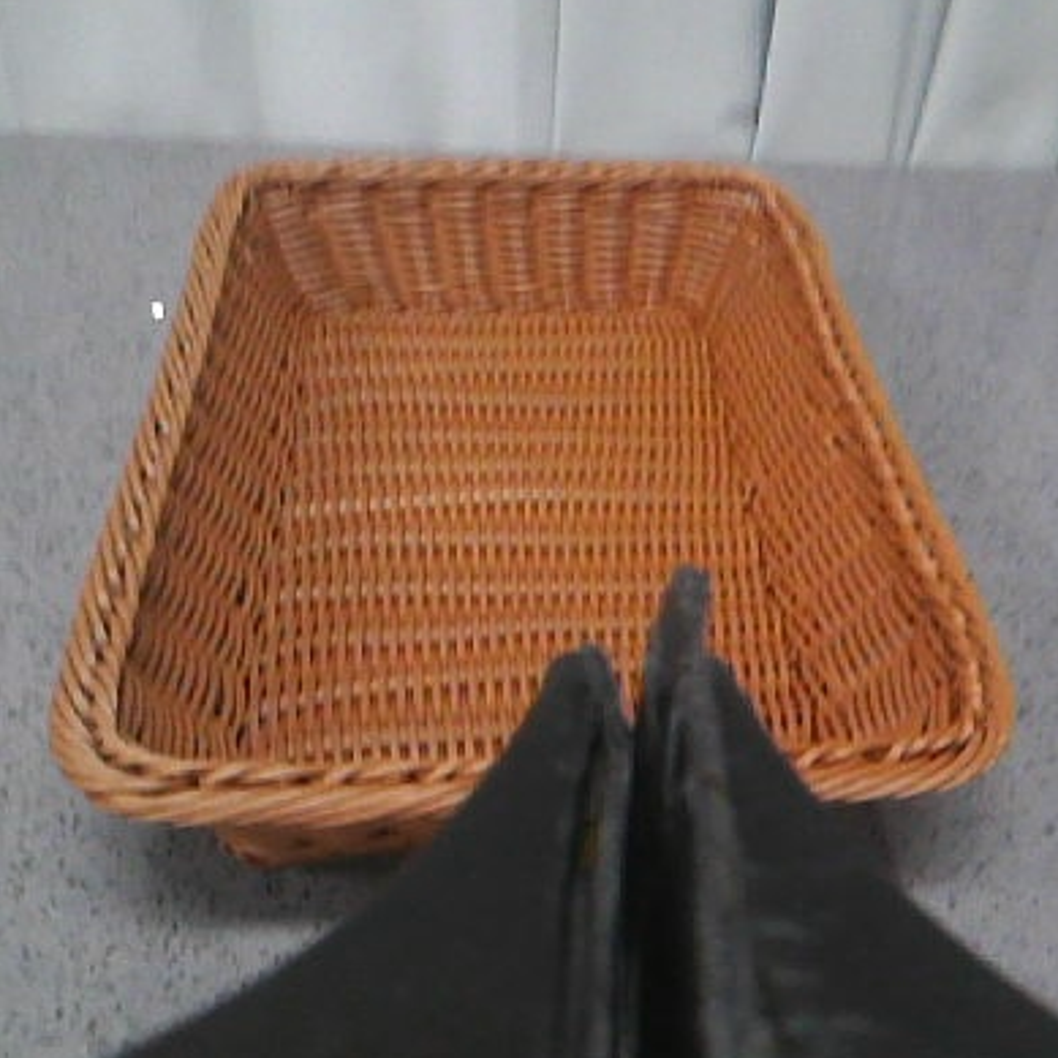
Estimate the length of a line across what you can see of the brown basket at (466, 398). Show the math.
True size ≈ 24.6 cm
Opposite edges: (104, 532), (904, 445)
Size in the image = √((904 - 104)² + (532 - 445)²) = 805 px
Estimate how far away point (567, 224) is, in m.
0.586
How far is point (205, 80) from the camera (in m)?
0.713
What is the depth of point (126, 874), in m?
0.366
